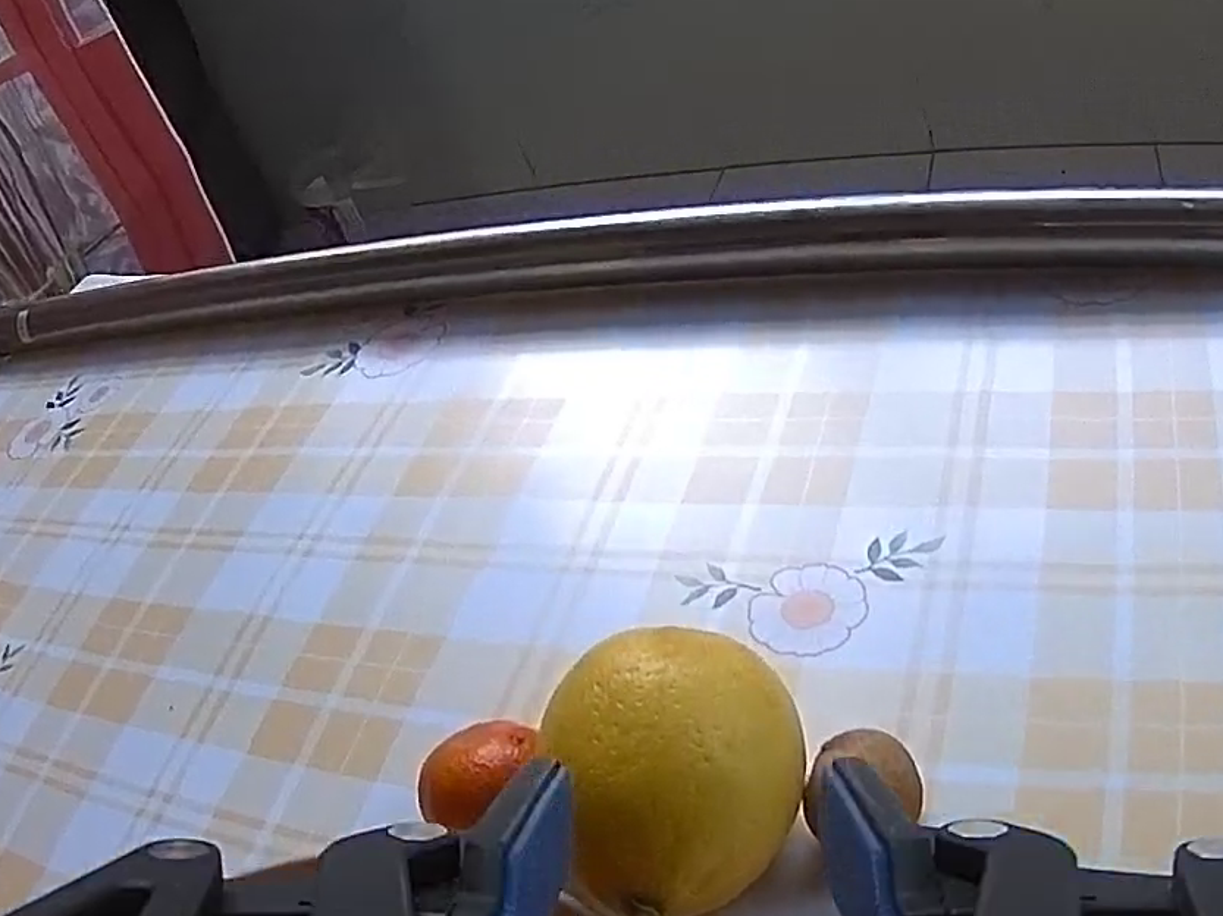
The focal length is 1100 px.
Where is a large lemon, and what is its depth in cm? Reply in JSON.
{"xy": [679, 739], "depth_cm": 20.1}
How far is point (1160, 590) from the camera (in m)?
0.25
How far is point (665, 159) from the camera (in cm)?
148.7
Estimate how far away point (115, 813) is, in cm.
28.8
